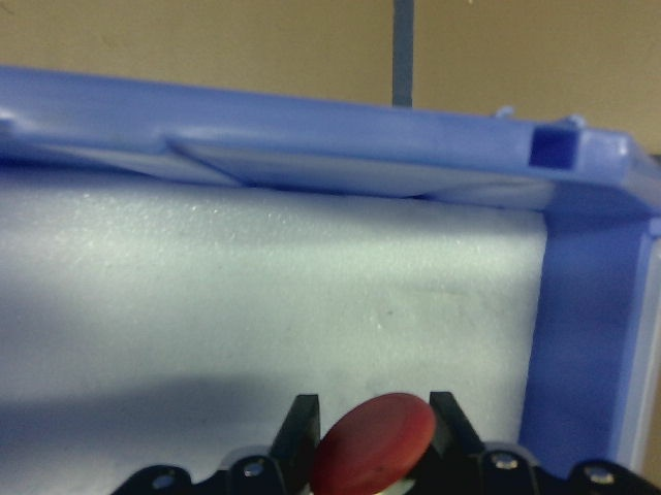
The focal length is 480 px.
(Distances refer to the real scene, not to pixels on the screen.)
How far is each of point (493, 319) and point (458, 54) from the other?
0.144 metres

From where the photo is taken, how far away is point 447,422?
0.134 m

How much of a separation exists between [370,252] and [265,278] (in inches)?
2.11

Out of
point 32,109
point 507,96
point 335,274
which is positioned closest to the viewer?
point 32,109

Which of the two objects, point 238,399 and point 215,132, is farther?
point 238,399

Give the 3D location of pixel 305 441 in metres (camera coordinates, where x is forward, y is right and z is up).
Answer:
(0.132, -0.008, -0.053)

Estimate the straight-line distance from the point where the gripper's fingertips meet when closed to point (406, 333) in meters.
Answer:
0.089

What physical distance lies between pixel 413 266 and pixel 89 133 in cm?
16.0

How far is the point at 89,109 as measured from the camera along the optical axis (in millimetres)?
128

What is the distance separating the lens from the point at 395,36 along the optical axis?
10.14 inches

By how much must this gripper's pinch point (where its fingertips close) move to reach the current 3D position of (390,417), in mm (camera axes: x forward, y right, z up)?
(-23, 4, 9)

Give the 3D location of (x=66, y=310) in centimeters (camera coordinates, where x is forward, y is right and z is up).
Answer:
(23.2, -12.9, -3.0)

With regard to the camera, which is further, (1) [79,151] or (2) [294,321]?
(2) [294,321]

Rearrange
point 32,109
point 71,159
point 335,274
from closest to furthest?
point 32,109, point 71,159, point 335,274

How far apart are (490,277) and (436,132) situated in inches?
5.12

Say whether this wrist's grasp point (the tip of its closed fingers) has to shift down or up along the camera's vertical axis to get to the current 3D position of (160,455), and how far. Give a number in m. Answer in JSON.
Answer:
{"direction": "down", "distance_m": 0.047}

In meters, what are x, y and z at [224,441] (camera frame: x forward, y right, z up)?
(0.243, -0.055, -0.098)

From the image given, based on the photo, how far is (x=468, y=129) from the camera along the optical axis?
0.137 m

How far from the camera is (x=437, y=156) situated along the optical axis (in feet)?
0.452

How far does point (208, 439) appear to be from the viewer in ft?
0.796

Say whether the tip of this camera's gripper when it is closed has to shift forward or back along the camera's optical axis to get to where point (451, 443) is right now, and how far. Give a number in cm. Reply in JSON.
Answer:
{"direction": "back", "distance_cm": 3.3}

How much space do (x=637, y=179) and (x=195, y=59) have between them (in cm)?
21.0

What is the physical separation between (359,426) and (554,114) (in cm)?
21.6

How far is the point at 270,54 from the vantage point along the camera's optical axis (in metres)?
0.253

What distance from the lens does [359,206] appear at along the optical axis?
0.781 feet

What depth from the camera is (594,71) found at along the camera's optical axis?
0.883 ft
